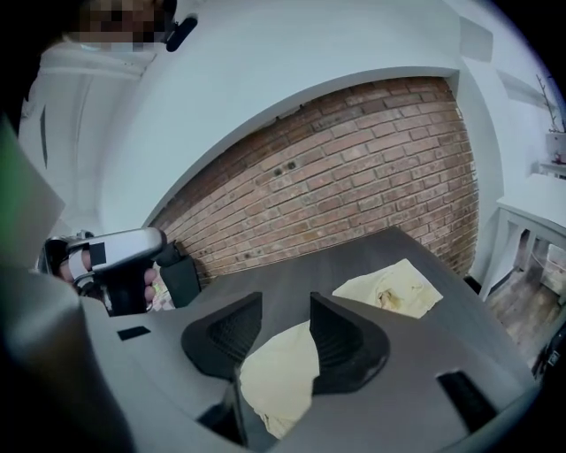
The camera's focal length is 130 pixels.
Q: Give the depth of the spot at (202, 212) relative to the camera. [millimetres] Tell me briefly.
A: Depth: 784 millimetres.
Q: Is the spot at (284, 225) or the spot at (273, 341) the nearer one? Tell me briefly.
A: I'd say the spot at (273, 341).
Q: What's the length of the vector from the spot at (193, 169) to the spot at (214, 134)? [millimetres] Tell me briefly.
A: Estimated: 226 millimetres.
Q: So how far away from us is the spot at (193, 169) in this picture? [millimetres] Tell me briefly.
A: The depth is 586 millimetres.
